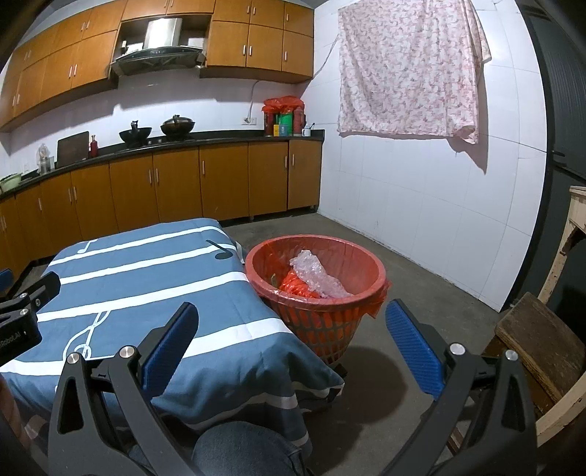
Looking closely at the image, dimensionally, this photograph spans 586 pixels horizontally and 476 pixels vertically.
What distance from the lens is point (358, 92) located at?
5.001 feet

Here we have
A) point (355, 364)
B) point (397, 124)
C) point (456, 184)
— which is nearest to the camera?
point (355, 364)

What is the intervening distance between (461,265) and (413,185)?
24.41 inches

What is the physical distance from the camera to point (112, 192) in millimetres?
1315

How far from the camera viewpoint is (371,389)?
0.61 m

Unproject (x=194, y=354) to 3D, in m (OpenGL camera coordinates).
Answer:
(-0.119, -0.139, -0.227)

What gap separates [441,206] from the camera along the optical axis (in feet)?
3.92

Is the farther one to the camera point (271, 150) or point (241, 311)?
point (271, 150)

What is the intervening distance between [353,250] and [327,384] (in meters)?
0.32

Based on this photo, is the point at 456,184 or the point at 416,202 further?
the point at 416,202

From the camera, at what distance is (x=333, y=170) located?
80.60 inches

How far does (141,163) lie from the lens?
1.37 m

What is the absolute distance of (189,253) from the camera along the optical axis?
46.1 cm

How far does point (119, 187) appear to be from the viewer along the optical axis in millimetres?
1334

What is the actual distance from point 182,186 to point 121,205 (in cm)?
54.5

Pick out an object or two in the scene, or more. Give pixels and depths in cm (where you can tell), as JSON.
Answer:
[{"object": "floral cloth", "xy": [406, 73], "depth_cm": 108.0}, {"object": "wooden stool", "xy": [538, 340]}, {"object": "red plastic basket", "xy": [370, 267], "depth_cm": 47.6}]

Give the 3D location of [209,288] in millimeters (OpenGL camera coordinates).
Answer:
(-137, -81, -344)

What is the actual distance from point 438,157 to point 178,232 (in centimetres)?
142.9
